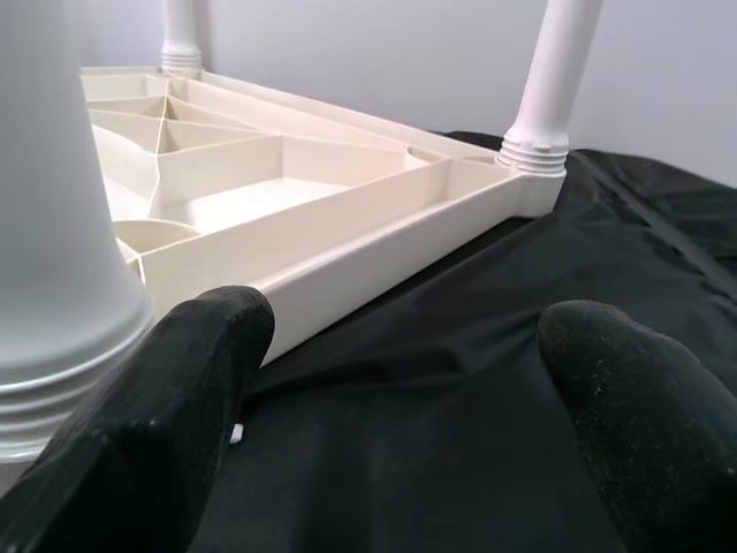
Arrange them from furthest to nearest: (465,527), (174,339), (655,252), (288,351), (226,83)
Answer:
(226,83) → (655,252) → (288,351) → (465,527) → (174,339)

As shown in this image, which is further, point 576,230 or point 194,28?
point 194,28

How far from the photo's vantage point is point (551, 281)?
0.259 m

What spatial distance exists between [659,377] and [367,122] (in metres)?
0.402

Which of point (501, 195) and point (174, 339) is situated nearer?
point (174, 339)

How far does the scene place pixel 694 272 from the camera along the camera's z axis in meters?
0.291

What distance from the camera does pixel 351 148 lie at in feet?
1.210

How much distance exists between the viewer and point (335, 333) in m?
0.211

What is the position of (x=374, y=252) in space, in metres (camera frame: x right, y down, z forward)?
(0.003, -0.008, 0.227)

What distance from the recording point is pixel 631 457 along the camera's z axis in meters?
0.069

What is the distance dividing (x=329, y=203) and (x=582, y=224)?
19.8 centimetres

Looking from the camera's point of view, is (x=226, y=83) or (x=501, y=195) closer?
(x=501, y=195)

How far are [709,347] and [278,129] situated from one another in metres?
0.389

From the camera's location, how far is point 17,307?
104 mm

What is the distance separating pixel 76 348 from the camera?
0.109 metres

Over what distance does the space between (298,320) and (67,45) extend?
12.8 centimetres

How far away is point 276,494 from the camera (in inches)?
5.33

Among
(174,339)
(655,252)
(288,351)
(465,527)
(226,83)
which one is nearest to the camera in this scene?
(174,339)

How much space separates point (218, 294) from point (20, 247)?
4.9 cm

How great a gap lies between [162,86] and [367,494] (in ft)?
1.788

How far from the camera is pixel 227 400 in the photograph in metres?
0.074

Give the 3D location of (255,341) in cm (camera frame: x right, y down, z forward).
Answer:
(-2.2, 1.4, 9.0)

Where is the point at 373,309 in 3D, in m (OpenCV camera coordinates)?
(0.003, 0.020, 0.238)
